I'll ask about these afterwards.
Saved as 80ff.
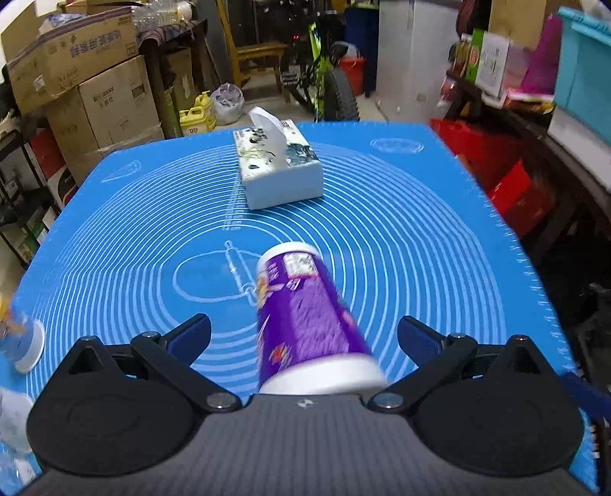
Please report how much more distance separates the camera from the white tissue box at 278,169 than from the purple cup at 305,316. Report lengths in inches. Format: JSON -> {"answer_in": 5.3}
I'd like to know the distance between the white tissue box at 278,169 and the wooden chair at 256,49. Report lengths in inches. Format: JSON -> {"answer_in": 66.2}
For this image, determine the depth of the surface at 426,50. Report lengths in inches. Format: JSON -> {"answer_in": 37.5}
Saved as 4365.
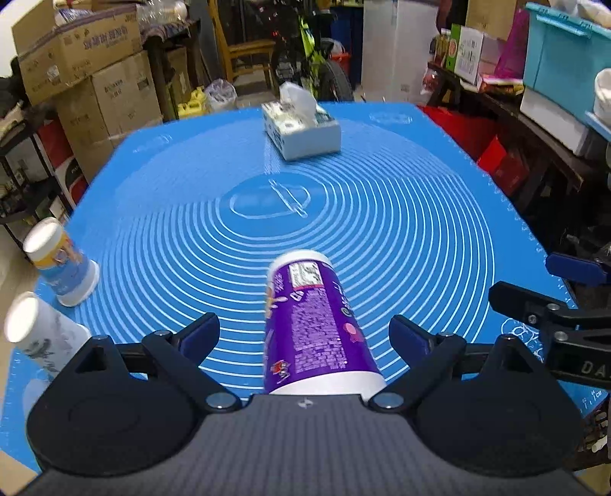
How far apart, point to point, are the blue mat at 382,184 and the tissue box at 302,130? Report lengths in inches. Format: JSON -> {"answer_in": 5.1}
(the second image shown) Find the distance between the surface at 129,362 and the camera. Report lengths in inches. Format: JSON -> {"answer_in": 3.2}
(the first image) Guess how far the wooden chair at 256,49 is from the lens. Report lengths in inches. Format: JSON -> {"answer_in": 57.3}
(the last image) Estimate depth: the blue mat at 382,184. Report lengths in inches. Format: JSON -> {"answer_in": 14.1}
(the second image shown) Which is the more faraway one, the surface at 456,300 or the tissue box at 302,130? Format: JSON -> {"answer": "tissue box at 302,130"}
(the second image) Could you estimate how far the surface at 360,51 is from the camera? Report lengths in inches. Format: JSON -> {"answer_in": 64.0}
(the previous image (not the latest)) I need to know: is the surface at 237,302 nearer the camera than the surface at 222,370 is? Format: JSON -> {"answer": false}
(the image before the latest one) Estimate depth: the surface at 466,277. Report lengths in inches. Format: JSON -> {"answer_in": 9.7}
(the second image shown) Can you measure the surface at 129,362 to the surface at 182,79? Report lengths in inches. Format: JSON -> {"answer_in": 67.2}
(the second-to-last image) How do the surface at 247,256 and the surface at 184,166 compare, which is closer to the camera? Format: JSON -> {"answer": "surface at 247,256"}
